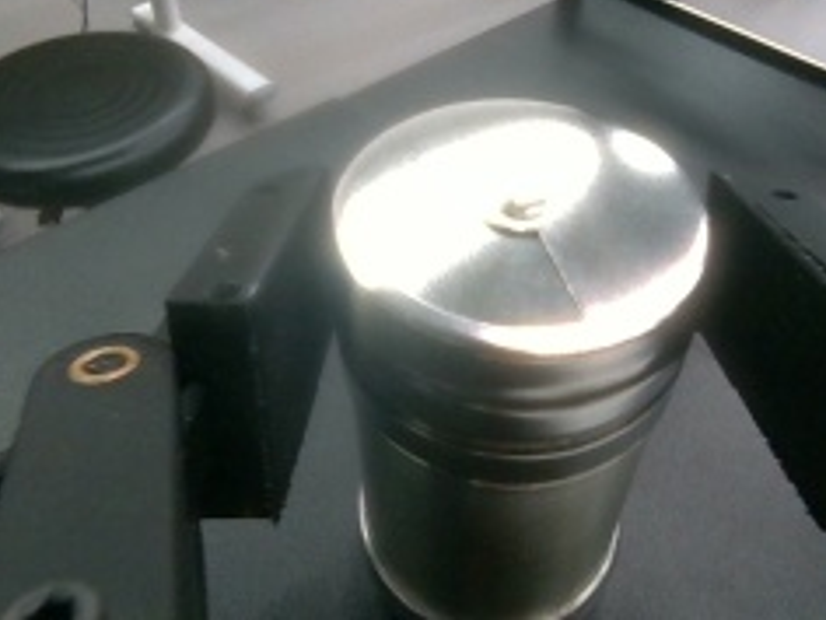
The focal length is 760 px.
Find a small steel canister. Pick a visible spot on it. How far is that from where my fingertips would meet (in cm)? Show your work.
Where the fingertips would meet: pixel (506, 251), depth ≈ 11.4 cm
Small steel canister: pixel (519, 225), depth ≈ 7.6 cm
Ahead = object depth − fingertip depth = 7.6 − 11.4 = -3.8 cm
Right of the fingertips ≈ -0.2 cm
Down from the fingertips ≈ -0.5 cm
Straight-line distance = √(ahead² + right² + down²) = √((-3.8)² + (-0.2)² + (-0.5)²) = 3.8 cm
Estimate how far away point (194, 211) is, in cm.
19.4
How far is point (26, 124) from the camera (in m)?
0.846
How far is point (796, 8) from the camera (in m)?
2.026
